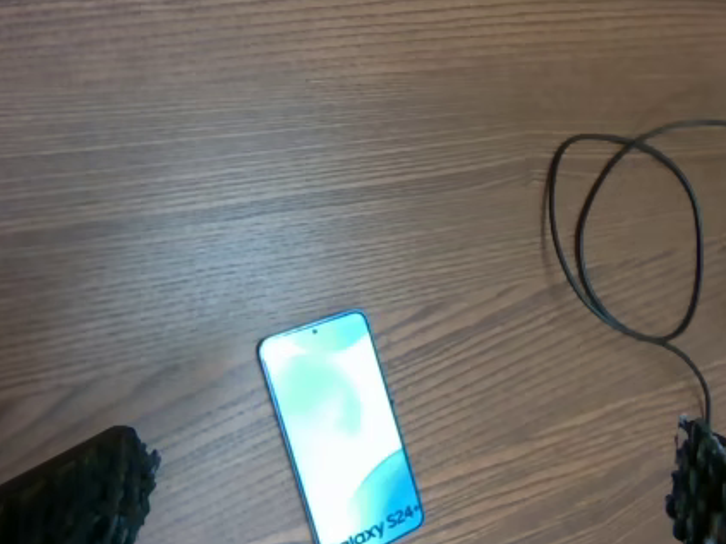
How far left or right should I steer the arm to line up with the phone at x=321, y=368? Measure in metres. Answer: left: 0.062
Give the along-axis distance from the fingertip plane to the phone at x=321, y=368. Measure in metres. Number only. Answer: 0.227
